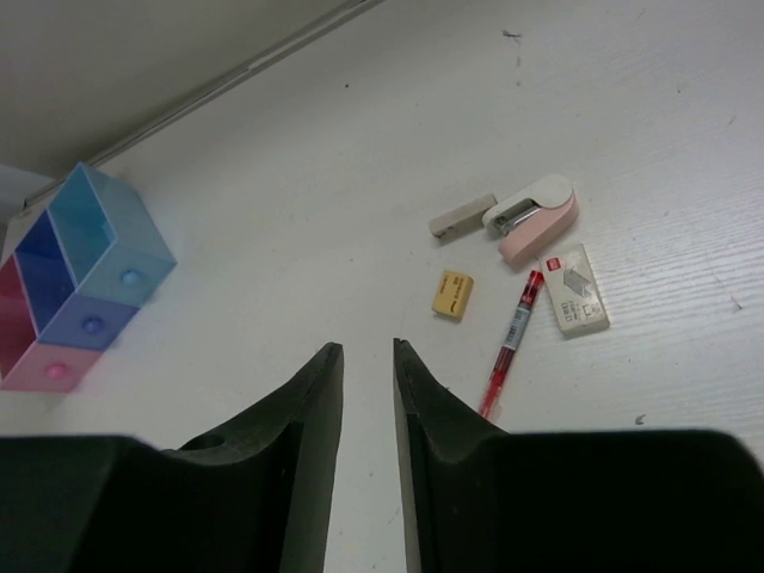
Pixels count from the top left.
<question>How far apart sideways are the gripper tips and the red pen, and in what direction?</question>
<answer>right: 9.6 centimetres</answer>
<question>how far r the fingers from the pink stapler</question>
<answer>22.0 centimetres</answer>
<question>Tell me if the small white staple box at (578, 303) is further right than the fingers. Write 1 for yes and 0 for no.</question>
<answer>1</answer>
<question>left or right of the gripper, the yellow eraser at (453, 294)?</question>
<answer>right</answer>
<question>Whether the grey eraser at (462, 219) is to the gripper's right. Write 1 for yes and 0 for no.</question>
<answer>1</answer>
